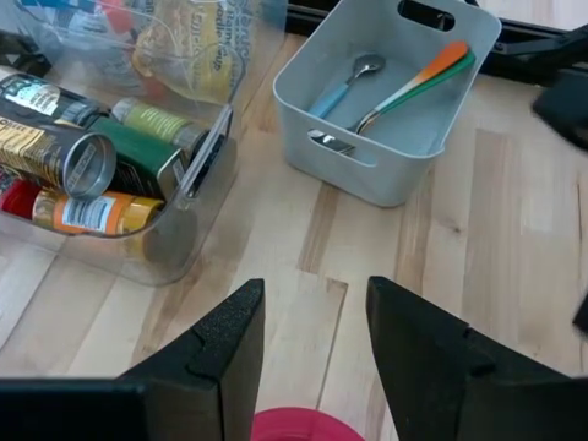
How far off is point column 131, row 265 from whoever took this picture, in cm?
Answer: 29.6
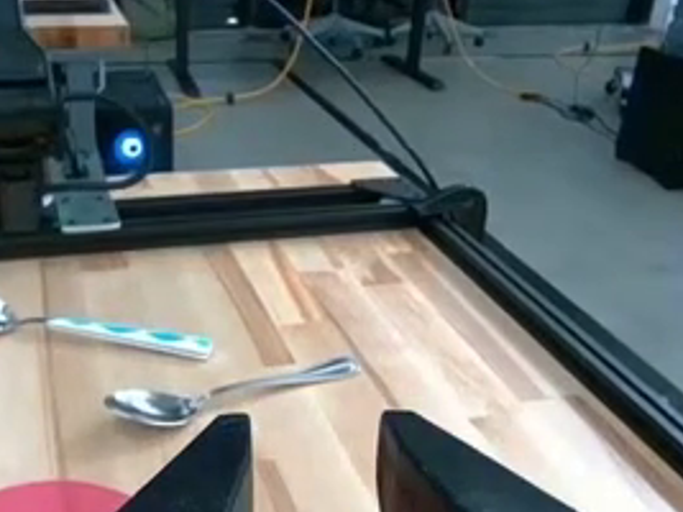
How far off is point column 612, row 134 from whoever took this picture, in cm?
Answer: 424.4
